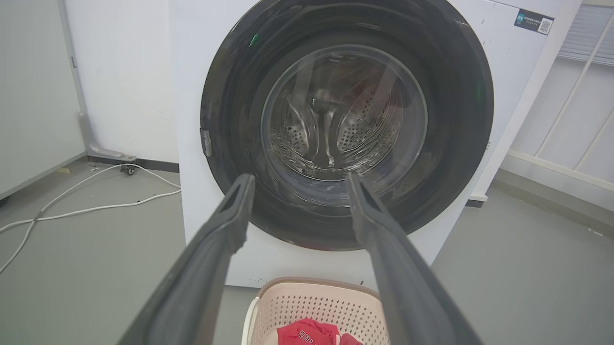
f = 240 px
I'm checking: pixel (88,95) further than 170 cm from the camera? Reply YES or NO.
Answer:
NO
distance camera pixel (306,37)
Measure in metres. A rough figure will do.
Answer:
0.36 m
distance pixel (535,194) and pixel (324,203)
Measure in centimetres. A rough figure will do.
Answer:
180 cm
